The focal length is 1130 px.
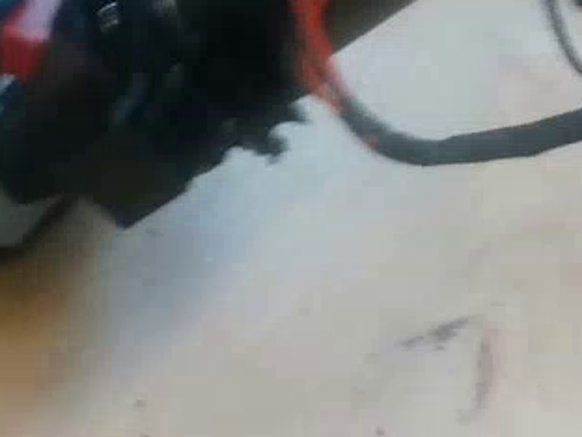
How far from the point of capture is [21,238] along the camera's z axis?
43.1cm

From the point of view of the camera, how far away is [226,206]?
1.560 ft

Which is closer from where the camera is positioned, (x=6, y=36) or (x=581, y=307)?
(x=6, y=36)

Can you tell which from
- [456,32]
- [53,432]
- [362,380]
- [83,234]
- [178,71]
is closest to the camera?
[178,71]

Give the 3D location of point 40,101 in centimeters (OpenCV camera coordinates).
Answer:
(-6.4, -3.0, 28.8)

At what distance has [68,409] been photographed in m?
0.393

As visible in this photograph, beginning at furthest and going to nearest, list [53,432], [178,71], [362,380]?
[362,380] → [53,432] → [178,71]

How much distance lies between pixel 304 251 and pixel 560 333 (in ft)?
0.344

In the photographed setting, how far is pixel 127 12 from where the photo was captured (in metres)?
0.272

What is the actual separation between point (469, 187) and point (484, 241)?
0.034 meters

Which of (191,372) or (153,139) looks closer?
(153,139)

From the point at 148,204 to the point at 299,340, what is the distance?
137 mm

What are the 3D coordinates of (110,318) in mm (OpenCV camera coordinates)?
(-68, 38, 424)

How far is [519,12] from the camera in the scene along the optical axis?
60.8 cm

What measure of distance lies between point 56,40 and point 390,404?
19.5 cm

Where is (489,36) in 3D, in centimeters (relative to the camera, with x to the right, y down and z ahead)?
(10.3, -9.4, 58.9)

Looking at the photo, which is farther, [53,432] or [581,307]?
[581,307]

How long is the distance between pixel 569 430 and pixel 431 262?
9.0 centimetres

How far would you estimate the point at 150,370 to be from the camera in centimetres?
40.9

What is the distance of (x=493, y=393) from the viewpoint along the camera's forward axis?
0.419 m

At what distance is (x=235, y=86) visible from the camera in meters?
0.280

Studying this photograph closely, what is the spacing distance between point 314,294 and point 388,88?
0.143 metres

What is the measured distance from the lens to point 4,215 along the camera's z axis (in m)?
0.417
